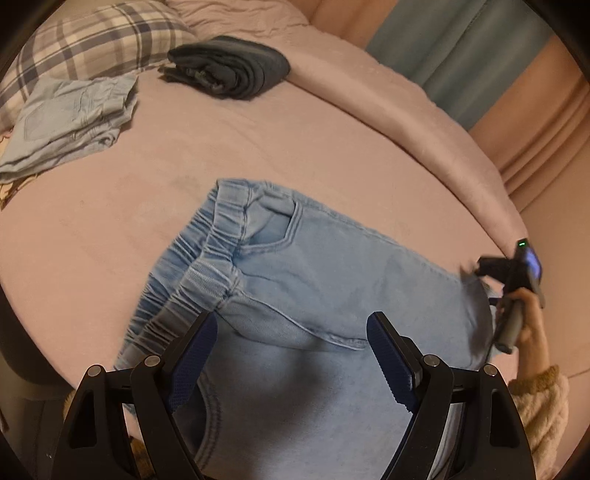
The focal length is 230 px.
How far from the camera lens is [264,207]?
0.725ft

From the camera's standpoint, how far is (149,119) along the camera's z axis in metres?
0.254

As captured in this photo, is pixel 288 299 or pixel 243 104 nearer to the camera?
pixel 288 299

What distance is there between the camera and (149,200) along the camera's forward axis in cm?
20.0

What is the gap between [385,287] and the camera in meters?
0.253

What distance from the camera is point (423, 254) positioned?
0.328 metres

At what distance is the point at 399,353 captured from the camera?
2.99 inches

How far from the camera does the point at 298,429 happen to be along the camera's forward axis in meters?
0.149

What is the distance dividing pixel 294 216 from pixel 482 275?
1.297ft

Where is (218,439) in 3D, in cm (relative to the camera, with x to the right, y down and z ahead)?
(-5.5, 13.8, 12.3)

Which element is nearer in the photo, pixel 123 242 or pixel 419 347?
pixel 123 242

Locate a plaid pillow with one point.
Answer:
[92,40]

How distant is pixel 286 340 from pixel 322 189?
206 millimetres

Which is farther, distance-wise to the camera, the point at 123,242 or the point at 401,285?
the point at 401,285

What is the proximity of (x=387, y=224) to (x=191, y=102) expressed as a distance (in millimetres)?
385

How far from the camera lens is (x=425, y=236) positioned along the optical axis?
35.6 cm

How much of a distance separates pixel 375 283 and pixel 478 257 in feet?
1.326

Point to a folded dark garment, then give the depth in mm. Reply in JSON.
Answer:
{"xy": [229, 70], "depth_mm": 293}

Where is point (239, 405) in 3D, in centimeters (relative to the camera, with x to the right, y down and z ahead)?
(-4.0, 11.4, 14.3)

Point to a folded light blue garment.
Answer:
[70, 118]

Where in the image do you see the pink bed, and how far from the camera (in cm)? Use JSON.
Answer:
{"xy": [147, 184], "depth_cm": 20.7}
